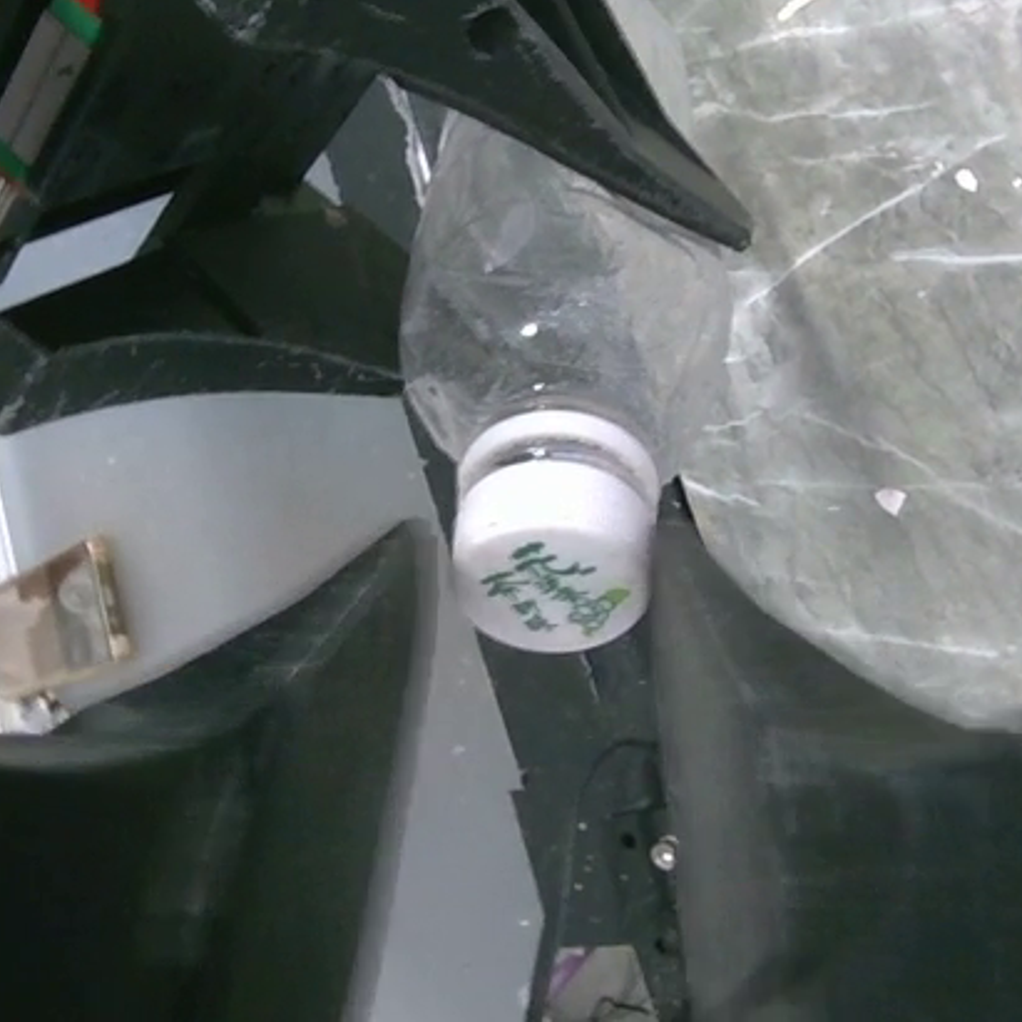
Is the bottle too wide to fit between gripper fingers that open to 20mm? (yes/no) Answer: Yes.
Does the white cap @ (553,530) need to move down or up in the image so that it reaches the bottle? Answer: Up.
